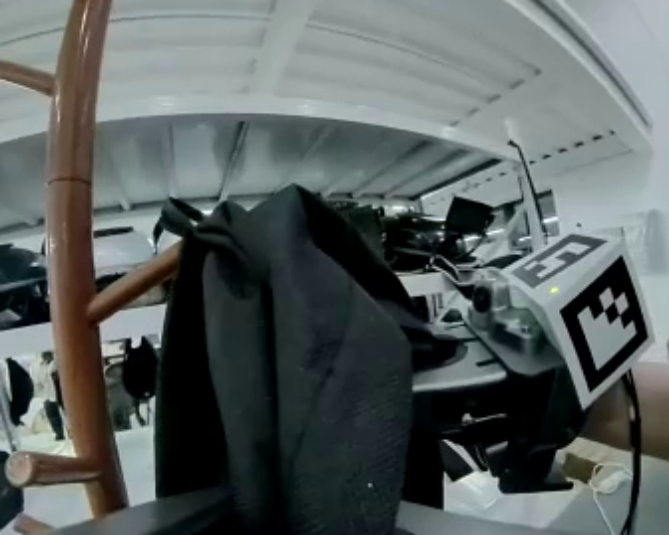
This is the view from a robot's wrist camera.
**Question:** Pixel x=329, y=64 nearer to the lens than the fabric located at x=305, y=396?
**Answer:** No.

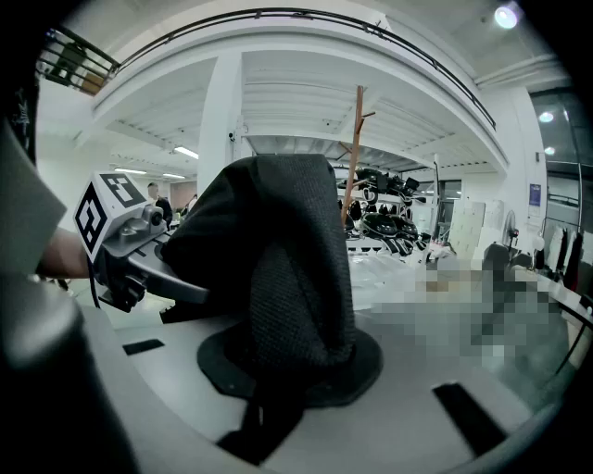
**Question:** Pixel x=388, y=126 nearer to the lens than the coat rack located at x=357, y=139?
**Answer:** No.

